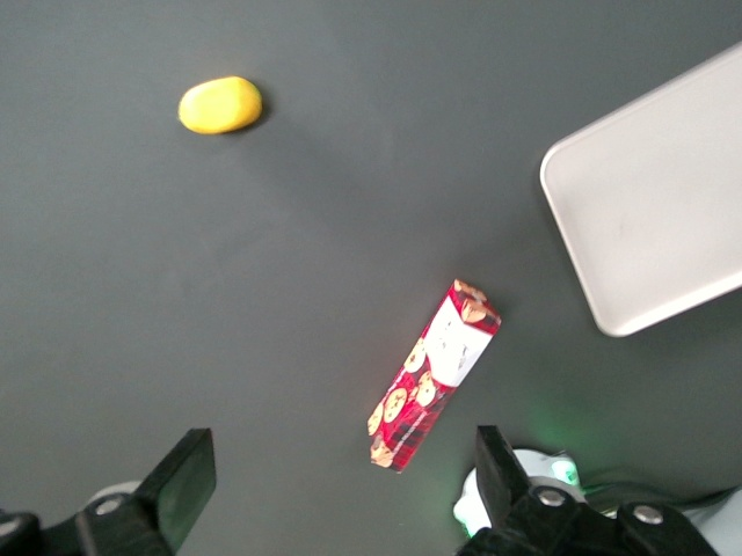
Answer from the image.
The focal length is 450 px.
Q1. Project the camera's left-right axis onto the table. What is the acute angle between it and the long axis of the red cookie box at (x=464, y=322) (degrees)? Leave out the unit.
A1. 63

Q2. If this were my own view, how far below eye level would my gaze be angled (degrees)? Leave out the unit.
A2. 69

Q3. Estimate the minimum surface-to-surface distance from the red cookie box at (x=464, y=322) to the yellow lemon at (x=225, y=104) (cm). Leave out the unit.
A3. 28.4

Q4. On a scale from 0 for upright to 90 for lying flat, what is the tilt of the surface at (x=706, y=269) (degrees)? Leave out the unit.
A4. 89

